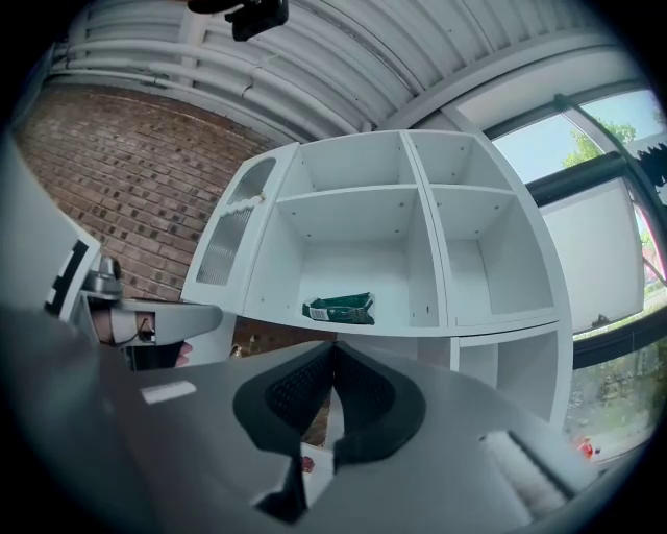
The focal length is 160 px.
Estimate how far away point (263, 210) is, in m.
0.388
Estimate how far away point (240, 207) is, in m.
0.431
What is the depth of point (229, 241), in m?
0.392
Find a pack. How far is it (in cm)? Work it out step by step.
Pixel: (340, 308)
Edges: (302, 308), (369, 308)
Span in pixels = 369 − 302 = 67 px
Real span ≈ 13.6 cm
Depth = focal length × real span / span in pixels = 160 × 13.6 / 67 = 32.5 cm
